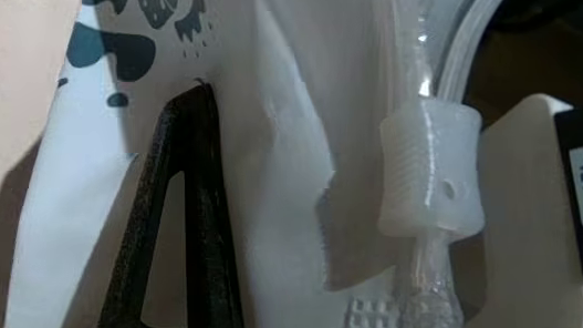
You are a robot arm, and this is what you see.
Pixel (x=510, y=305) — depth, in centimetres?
It's roughly 32.9 cm from the lens.
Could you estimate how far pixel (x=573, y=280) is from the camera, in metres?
Pixel (x=573, y=280) sits about 0.303 m away.
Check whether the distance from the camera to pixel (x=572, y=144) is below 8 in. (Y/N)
N
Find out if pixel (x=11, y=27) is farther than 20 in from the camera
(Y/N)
N
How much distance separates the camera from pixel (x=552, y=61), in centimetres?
The camera is 181.5 cm from pixel (x=552, y=61).
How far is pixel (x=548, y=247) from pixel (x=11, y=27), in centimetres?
About 24.3 cm apart.
